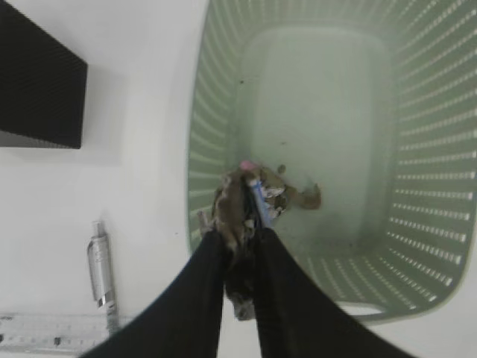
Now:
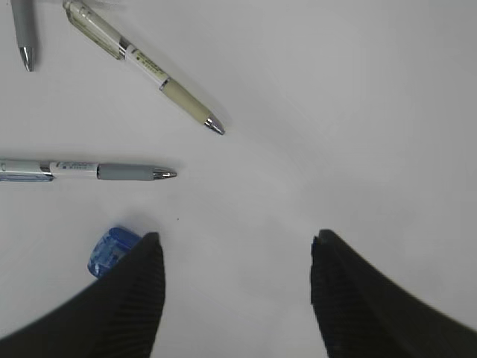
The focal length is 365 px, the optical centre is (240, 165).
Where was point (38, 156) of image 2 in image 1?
out of view
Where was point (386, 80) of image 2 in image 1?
out of view
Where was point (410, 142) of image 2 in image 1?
out of view
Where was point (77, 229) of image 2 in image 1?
out of view
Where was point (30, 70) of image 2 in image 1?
out of view
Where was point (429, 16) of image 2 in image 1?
out of view
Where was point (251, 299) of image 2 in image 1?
out of view
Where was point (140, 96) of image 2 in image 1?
out of view
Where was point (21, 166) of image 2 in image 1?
out of view
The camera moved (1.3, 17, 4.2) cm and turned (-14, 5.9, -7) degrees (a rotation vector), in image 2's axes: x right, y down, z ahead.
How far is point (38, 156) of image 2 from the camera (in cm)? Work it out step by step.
In image 1: out of view, so can't triangulate
Depth ≈ 27.1 cm
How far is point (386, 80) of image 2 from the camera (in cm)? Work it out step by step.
In image 1: out of view, so can't triangulate
Depth ≈ 27.1 cm
